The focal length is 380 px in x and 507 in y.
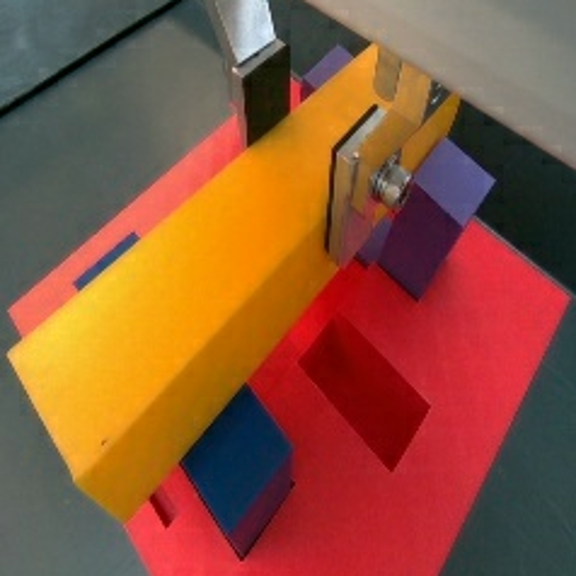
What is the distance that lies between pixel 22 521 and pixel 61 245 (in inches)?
5.96

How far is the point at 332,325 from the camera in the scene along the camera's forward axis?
225 mm

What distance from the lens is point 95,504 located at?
0.220 m

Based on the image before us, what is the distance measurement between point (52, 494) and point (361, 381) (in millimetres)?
192

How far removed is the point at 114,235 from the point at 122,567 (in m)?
0.144

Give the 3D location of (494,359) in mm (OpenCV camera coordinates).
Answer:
(110, 28, 201)

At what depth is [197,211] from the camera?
0.122 metres

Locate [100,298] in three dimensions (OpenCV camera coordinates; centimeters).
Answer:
(-5.2, 0.2, 10.4)

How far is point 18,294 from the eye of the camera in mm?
276

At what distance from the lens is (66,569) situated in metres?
0.207

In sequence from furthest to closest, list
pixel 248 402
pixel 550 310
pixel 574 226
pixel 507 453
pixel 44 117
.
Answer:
pixel 44 117 → pixel 574 226 → pixel 507 453 → pixel 550 310 → pixel 248 402

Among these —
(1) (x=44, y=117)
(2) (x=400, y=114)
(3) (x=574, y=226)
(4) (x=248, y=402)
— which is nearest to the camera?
(2) (x=400, y=114)

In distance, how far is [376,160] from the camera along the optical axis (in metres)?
0.107

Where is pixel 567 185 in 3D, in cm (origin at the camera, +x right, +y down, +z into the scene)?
(18.8, -5.2, 25.3)

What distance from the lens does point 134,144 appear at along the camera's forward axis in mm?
340

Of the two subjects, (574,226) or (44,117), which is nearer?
(574,226)

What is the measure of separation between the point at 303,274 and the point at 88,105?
1.093ft

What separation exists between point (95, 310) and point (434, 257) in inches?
6.10

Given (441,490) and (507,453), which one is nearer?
(441,490)

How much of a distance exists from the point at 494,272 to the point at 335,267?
127 mm

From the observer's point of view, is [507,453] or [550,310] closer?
[550,310]

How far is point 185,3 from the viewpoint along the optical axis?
1.426 ft

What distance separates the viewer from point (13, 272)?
0.932 ft
